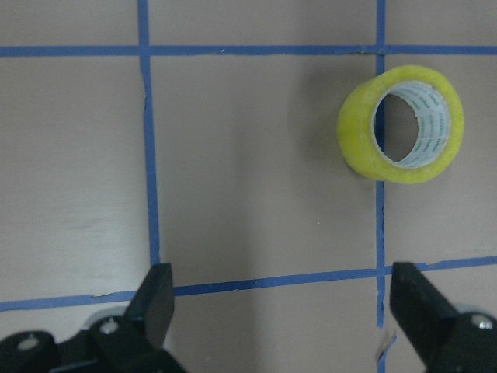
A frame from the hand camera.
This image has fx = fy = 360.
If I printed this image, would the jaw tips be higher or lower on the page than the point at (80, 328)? The jaw tips are higher in the image.
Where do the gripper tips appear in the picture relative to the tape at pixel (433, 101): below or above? In the picture, the gripper tips are below the tape at pixel (433, 101).
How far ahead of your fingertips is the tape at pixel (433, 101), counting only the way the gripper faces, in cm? Looks like 22.2 cm.
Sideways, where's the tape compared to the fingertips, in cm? 15.9 cm to the right, more or less.
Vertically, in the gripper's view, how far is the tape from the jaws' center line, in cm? Offset is 7.8 cm up.
